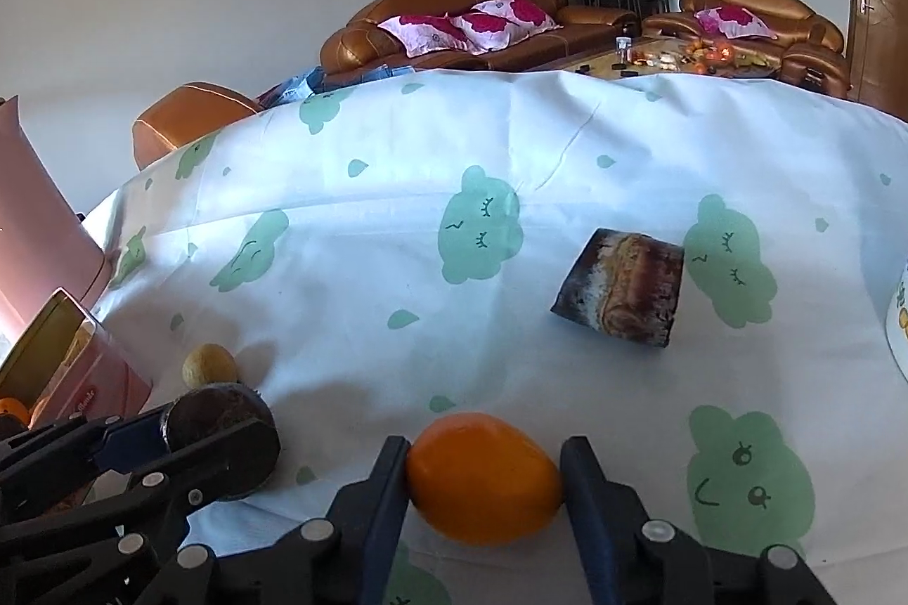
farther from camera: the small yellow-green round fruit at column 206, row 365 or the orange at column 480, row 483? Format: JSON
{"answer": "small yellow-green round fruit"}
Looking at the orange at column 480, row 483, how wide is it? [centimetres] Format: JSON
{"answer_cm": 4.0}
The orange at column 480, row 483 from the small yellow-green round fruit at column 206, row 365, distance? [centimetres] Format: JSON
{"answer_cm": 13.6}
